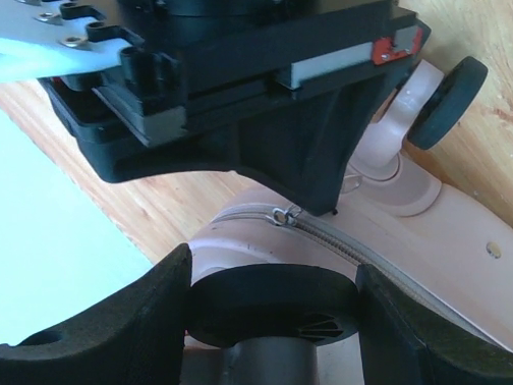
Please report the left/right offset of the small black wheel seen at (274,316) from the gripper. 0.2 cm left or so.
what is distance of the small black wheel seen at (274,316) to the camera Approximately 11.7 cm.
